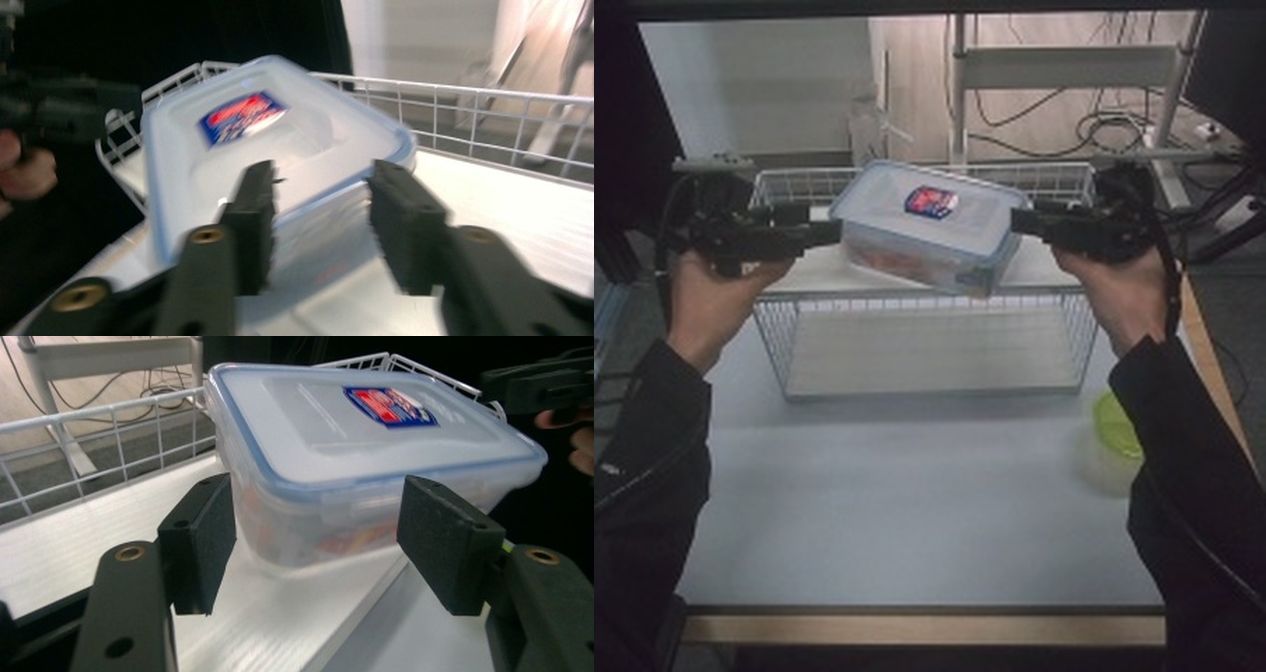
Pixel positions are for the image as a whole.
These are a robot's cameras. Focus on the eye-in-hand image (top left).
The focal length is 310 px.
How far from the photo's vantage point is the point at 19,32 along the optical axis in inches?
33.90

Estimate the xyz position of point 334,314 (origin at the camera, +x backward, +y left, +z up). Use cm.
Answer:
(-33.7, -4.2, -16.3)

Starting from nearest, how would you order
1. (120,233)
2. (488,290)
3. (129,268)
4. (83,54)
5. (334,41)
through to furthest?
1. (488,290)
2. (129,268)
3. (83,54)
4. (120,233)
5. (334,41)

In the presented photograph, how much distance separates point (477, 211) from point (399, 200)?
375mm

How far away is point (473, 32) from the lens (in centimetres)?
132.0

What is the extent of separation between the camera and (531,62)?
59.16 inches

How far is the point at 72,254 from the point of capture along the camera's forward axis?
3.549 feet

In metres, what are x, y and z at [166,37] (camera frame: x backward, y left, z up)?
(-1.154, 0.497, 0.498)

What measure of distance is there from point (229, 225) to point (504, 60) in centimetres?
168.0

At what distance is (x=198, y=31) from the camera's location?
1238mm

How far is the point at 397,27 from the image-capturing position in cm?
154.2

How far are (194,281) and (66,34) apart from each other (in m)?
1.201

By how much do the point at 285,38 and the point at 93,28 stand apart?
2.812ft

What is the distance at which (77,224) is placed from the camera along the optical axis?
44.68 inches

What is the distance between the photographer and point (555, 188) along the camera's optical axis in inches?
15.42

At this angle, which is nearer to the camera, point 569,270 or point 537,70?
point 569,270

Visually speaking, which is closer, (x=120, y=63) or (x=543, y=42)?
(x=120, y=63)
